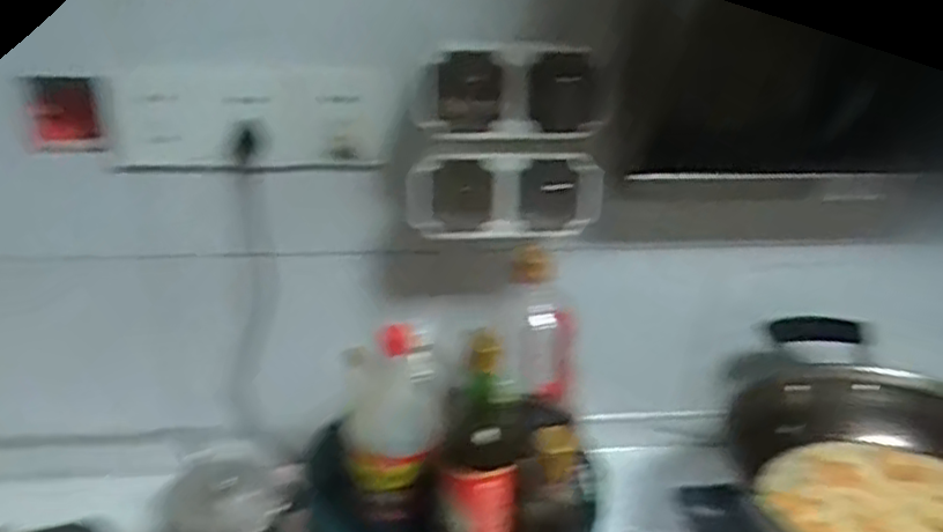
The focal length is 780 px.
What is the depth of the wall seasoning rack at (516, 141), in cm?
71.2
